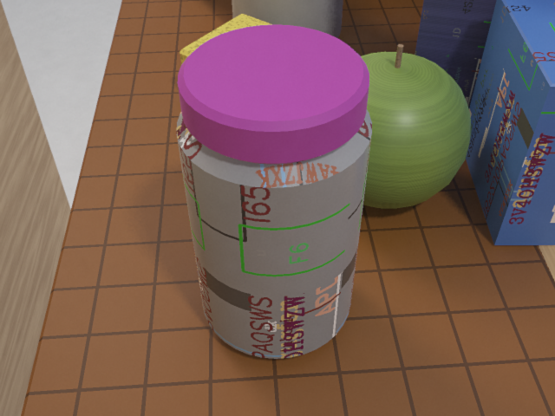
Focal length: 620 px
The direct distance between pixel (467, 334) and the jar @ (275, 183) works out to 4.9 inches.
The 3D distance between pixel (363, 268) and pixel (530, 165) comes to 3.2 inches.
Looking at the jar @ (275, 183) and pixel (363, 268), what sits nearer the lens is the jar @ (275, 183).
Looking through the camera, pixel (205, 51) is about 7.5 inches away.
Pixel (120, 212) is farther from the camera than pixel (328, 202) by 4.7 inches.
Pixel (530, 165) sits 9.9 inches from the camera.
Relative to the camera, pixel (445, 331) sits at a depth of 10.0 inches.
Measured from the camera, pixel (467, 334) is 9.9 inches away.
